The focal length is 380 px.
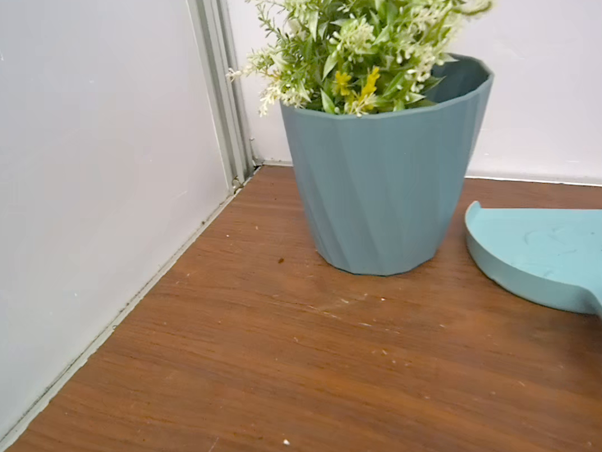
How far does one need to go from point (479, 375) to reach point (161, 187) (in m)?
0.321

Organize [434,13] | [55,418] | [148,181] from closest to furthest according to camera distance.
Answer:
[434,13], [55,418], [148,181]

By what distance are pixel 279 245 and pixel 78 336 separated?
0.189 metres

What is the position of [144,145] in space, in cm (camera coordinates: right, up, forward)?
(-15.1, 7.0, 36.3)

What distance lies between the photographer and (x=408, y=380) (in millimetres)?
226

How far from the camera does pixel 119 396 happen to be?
0.768ft

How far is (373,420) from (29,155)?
28.7 cm

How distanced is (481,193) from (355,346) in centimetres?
21.7

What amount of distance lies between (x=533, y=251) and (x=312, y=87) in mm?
202

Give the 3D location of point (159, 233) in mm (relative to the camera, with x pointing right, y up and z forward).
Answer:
(-149, -9, 386)

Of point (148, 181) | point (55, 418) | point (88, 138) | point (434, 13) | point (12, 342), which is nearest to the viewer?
point (434, 13)

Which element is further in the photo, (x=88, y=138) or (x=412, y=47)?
(x=88, y=138)

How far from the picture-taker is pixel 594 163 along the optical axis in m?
0.390

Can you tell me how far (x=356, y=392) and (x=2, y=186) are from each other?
0.268 metres

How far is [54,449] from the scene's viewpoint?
0.207m

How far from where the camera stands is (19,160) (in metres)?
0.261

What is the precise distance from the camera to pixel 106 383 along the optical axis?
0.797 ft

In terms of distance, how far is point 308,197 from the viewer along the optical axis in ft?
0.944

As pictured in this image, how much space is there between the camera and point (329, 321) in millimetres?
269

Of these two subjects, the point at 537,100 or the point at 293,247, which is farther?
the point at 537,100

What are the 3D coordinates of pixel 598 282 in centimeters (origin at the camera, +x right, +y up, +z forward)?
(19.7, -3.7, 26.2)

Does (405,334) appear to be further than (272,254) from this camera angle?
No

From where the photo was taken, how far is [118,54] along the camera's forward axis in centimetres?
33.3
